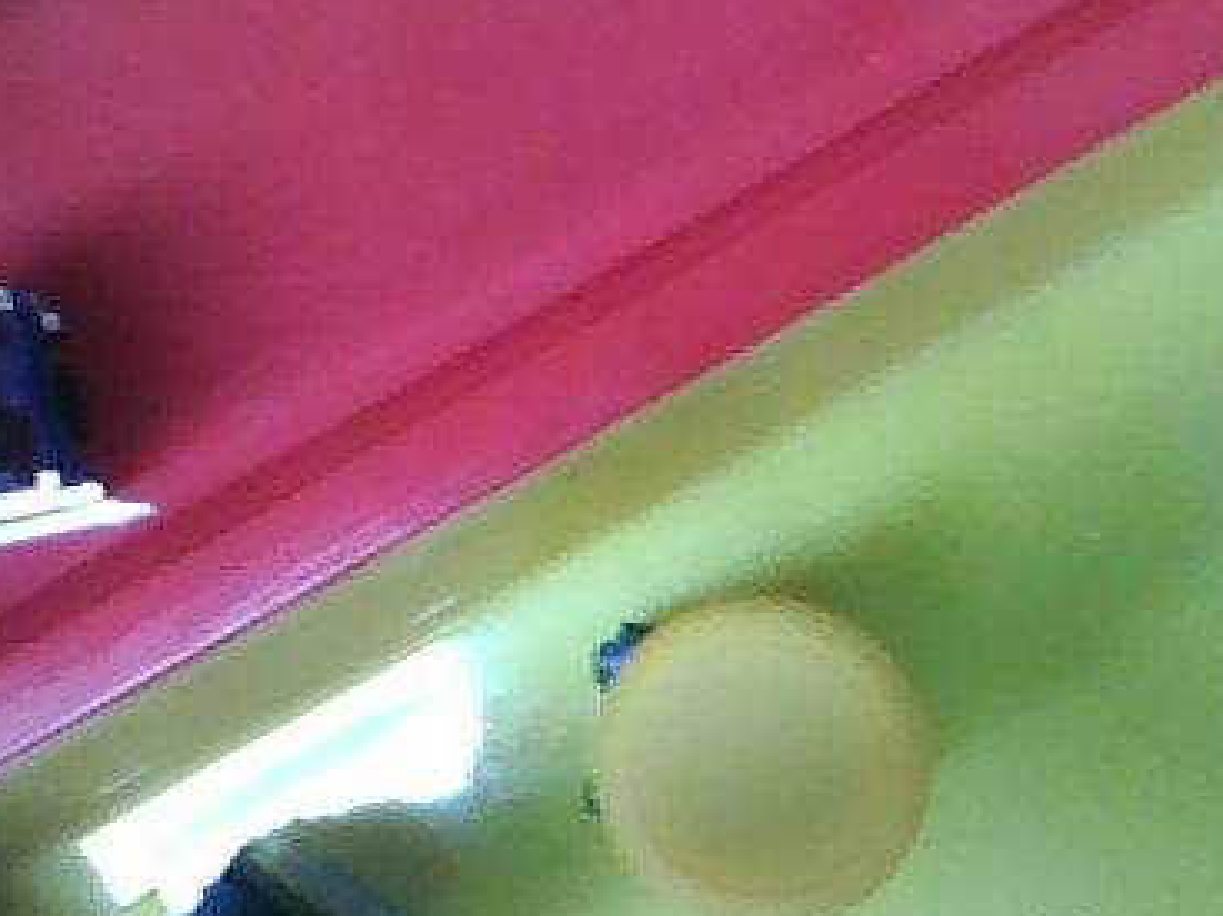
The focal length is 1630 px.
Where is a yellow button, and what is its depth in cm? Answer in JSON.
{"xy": [764, 737], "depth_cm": 18.9}
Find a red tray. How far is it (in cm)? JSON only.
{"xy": [394, 171], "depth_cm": 26.3}
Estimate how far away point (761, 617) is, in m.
0.189
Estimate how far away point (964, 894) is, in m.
0.260
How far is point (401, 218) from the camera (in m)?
0.263
